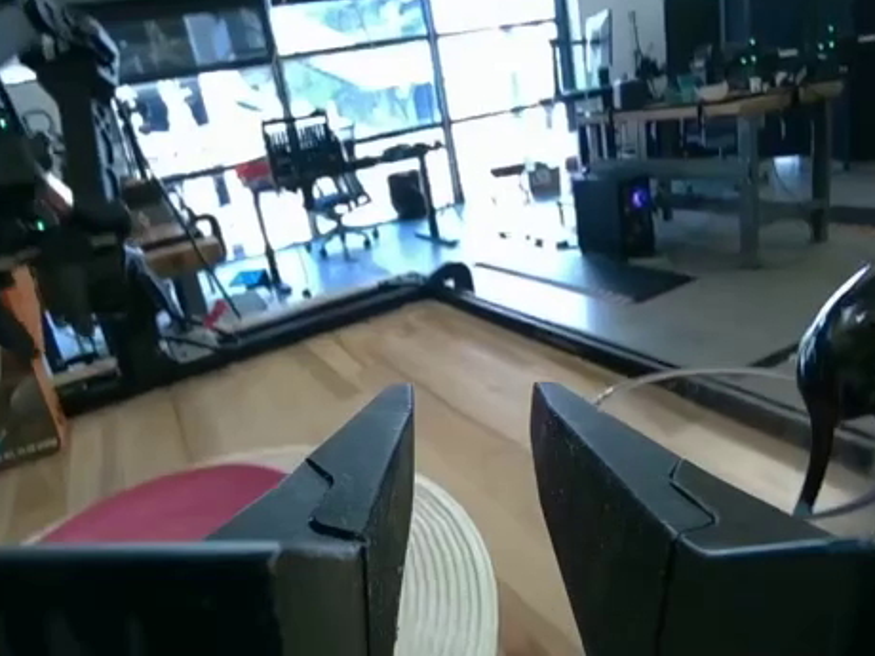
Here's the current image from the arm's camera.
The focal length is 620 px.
distance from camera to the spoon at pixel (866, 343) (meters): 0.186
the spoon at pixel (866, 343) lateral side: right
